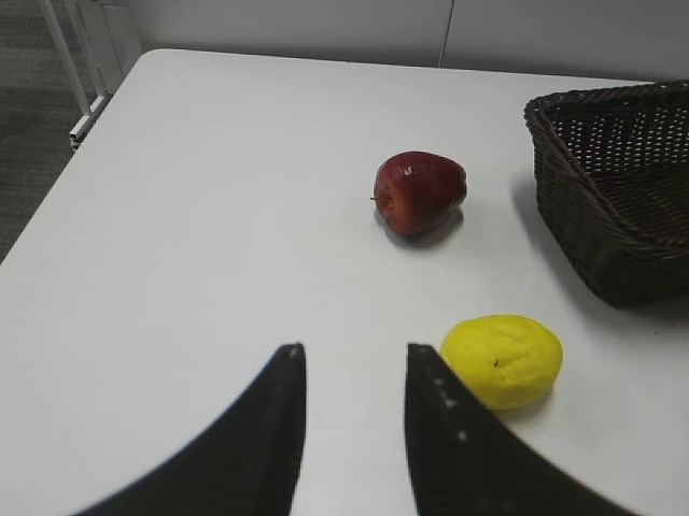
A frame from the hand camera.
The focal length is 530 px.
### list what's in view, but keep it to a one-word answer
Produce

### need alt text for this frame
Dark gripper fingers over a white table with a red fruit, a yellow fruit and a dark woven basket.

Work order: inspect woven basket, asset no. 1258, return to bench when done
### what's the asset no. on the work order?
Asset no. 1258

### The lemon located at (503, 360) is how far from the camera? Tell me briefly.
The depth is 0.330 m.

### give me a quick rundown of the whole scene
A white tabletop holds a dark red apple-like fruit and a bright yellow lemon-like one, with a dark woven basket at the right edge. Two dark gripper fingers reach in from the bottom of the frame.

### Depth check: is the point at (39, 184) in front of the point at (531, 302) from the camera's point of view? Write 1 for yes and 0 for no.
0

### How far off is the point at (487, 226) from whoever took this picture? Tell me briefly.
That's 0.482 m.

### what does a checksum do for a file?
It lets you check whether the file's data has changed or been corrupted.

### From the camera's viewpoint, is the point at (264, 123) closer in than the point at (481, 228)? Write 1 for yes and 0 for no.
0

